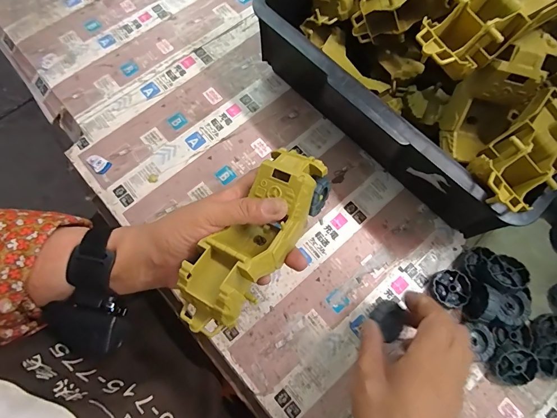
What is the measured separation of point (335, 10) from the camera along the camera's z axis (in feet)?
1.21

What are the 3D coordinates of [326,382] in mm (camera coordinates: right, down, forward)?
(48, 174, 336)

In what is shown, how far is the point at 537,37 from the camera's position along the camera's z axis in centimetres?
29.1

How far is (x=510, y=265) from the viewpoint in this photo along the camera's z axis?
1.150 ft

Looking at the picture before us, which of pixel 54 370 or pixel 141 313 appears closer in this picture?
pixel 54 370

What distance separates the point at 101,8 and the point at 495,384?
0.68 metres

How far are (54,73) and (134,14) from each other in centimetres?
13.6

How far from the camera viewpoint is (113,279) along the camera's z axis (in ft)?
0.93

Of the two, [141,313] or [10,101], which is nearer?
[141,313]

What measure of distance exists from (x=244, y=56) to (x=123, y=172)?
218 mm

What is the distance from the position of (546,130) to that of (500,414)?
0.28 meters

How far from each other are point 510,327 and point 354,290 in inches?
6.40

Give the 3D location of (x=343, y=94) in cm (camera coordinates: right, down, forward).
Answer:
(6.1, -10.8, 31.7)

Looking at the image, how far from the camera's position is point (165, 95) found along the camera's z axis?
0.43m

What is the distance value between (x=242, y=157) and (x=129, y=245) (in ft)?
0.59

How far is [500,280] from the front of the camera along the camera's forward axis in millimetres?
338

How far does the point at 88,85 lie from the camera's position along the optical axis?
0.44 m

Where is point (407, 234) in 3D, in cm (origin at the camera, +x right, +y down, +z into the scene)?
(14.8, 2.9, 38.5)

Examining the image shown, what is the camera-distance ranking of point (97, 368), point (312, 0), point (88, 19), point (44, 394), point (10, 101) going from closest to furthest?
point (44, 394)
point (97, 368)
point (312, 0)
point (88, 19)
point (10, 101)

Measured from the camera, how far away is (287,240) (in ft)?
0.93

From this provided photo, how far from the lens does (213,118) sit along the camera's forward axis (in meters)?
0.42

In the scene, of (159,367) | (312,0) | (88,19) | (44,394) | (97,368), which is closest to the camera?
(44,394)

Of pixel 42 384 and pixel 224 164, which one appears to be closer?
pixel 42 384
